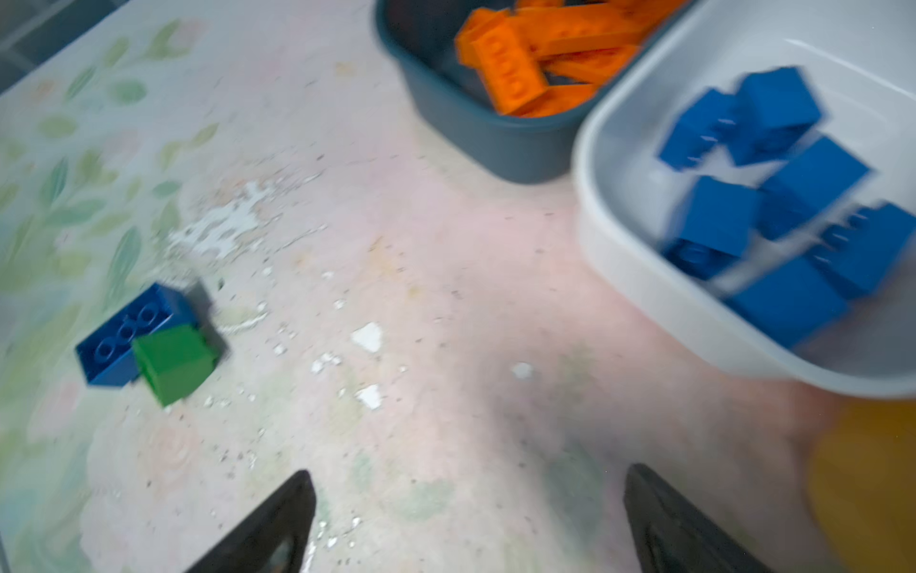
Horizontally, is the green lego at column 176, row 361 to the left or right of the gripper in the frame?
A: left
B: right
A
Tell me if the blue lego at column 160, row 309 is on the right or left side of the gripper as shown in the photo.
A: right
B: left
B
